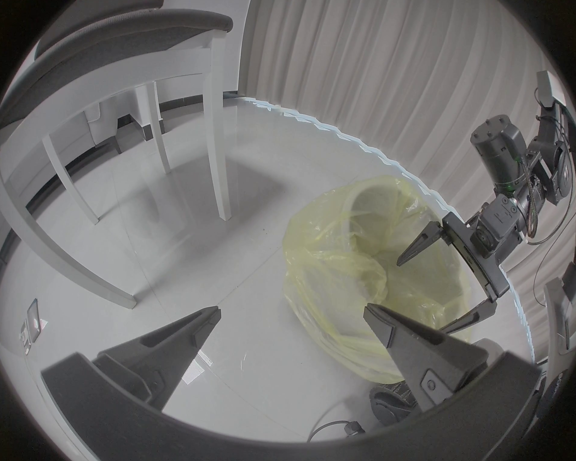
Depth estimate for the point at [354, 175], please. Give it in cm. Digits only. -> 75.4
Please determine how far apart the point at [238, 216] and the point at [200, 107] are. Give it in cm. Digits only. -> 151.2
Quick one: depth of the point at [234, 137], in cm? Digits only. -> 77.0
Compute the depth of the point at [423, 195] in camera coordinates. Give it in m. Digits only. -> 0.906
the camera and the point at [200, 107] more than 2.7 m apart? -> no
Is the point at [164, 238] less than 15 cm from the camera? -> no
